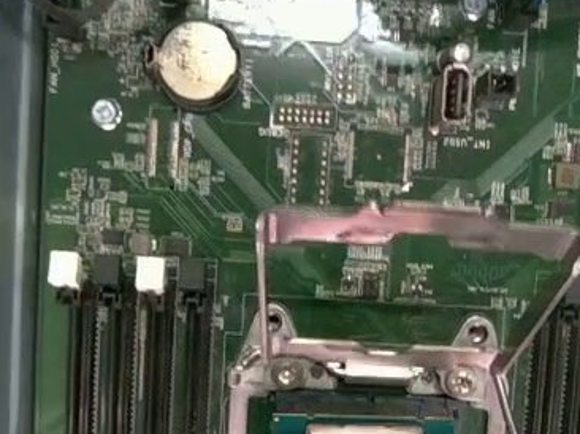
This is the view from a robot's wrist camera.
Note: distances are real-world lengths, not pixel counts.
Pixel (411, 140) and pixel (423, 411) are 7cm apart.
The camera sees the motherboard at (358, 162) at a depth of 17cm.
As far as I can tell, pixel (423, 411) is 16cm from the camera.
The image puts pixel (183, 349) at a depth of 17cm.
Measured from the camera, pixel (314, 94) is 17cm away.
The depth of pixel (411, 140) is 17cm.
